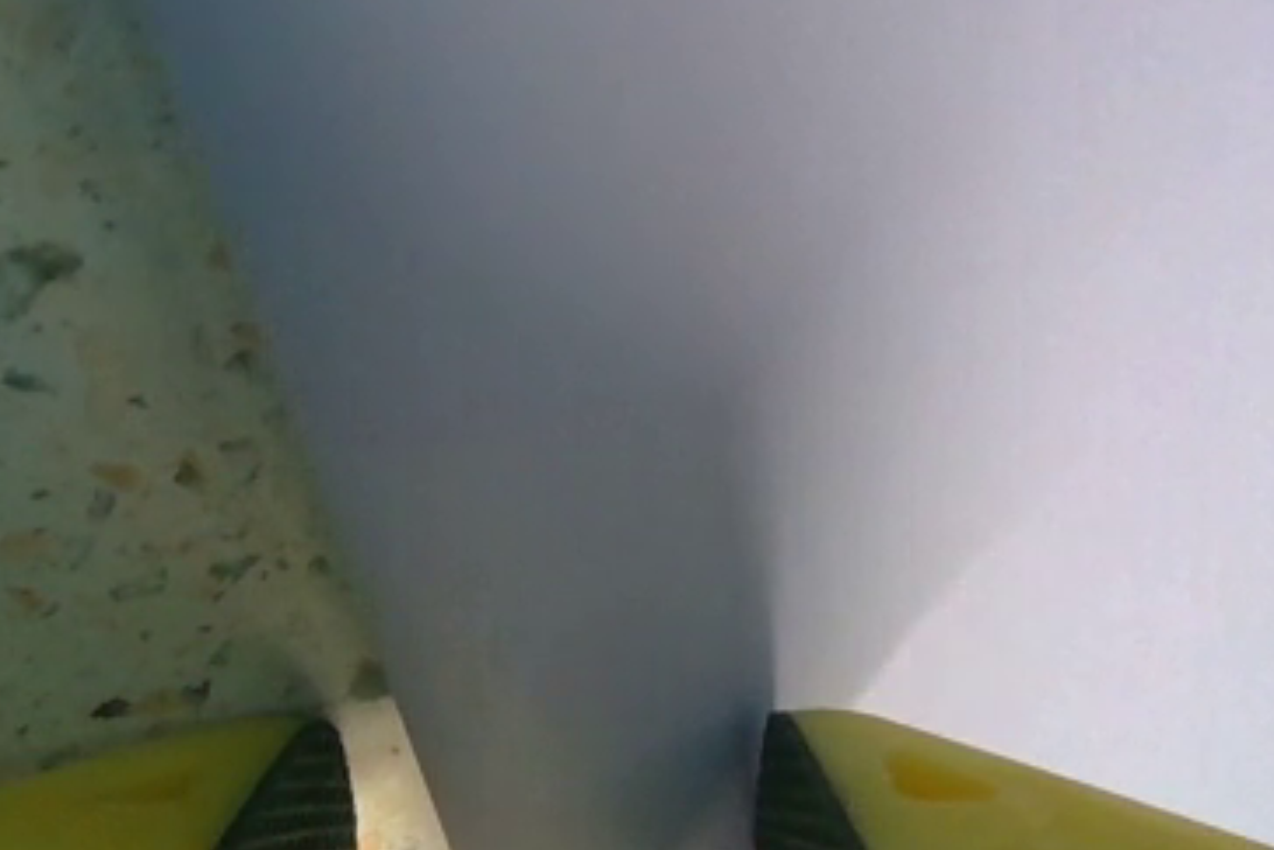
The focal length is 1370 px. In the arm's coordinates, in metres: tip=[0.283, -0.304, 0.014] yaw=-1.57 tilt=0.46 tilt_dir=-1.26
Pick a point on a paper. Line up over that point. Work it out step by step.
Paper: at (589, 491)
Spot straight below the gripper: (522, 755)
Offset right in the picture ~ 0.005 m
Offset up in the picture ~ 0.019 m
Picture right, in the arm's axes = (cos(yaw), sin(yaw)) = (cos(-1.57), sin(-1.57)) = (0.001, -1.000)
Picture up, in the arm's axes = (-sin(yaw), cos(yaw)) = (1.000, 0.001)
Move = offset right * picture right + offset up * picture up = 0.005 * (0.001, -1.000) + 0.019 * (1.000, 0.001) = (0.019, -0.005) m
Goal = tip + move = (0.283, -0.304) + (0.019, -0.005) = (0.302, -0.309) m
Distance to move = sqrt(0.019**2 + (-0.005)**2) = 0.01965 m
Lined up before moving (within 0.02 m)? 0.01965 < 0.02, so yes
